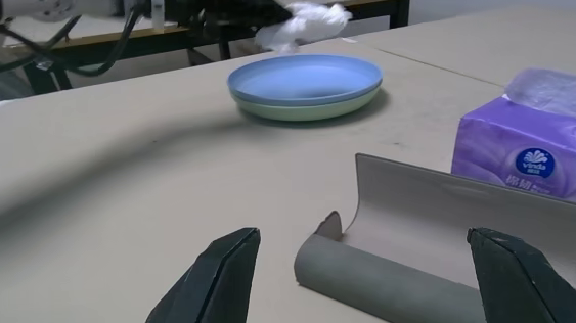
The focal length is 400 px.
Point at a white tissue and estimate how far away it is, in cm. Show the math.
Position in the image: (314, 21)
Endpoints: (293, 3), (309, 41)
Apparent span = √((309 − 293)² + (41 − 3)²) = 41 px
True span ≈ 4.3 cm
Distance = focal length × true span / apparent span = 400 × 4.3 / 41 = 42.0 cm
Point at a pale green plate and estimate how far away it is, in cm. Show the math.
Position in the image: (288, 113)
Endpoints: (243, 109), (368, 103)
Apparent span = √((368 − 243)² + (109 − 103)²) = 125 px
True span ≈ 14.4 cm
Distance = focal length × true span / apparent span = 400 × 14.4 / 125 = 46.1 cm
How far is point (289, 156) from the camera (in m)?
0.390
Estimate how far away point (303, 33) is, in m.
0.402
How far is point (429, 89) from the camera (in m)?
0.540
